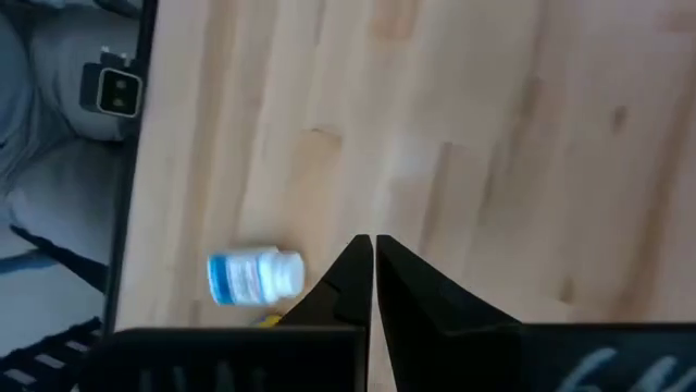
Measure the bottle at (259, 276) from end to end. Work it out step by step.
Real size ≈ 8.8 cm
Opposite edges: (209, 276), (303, 276)
Apparent size = 303 - 209 = 94 px
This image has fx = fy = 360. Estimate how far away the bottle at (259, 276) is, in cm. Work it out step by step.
Distance = focal length · real size / apparent size = 360 · 8.8 / 94 = 33.7 cm
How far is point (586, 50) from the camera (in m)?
0.280
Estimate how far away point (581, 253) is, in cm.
28.9
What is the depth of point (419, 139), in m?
0.317
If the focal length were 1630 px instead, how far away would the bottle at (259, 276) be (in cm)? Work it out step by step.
Distance = focal length · real size / apparent size = 1630 · 8.8 / 94 = 152.6 cm
